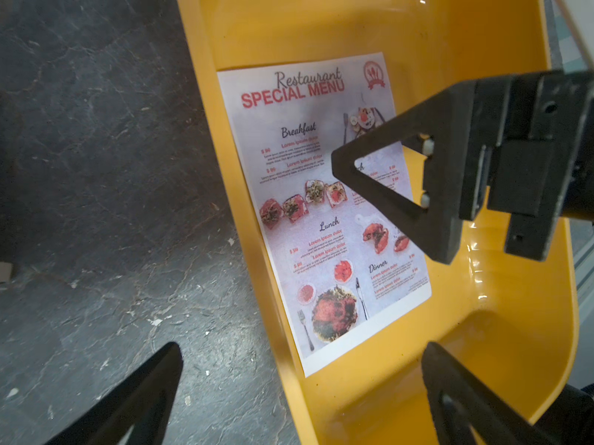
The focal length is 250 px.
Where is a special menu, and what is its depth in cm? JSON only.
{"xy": [349, 266], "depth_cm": 20.5}
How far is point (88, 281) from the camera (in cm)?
14.3
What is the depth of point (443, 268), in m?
0.246
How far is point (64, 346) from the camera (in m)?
0.139
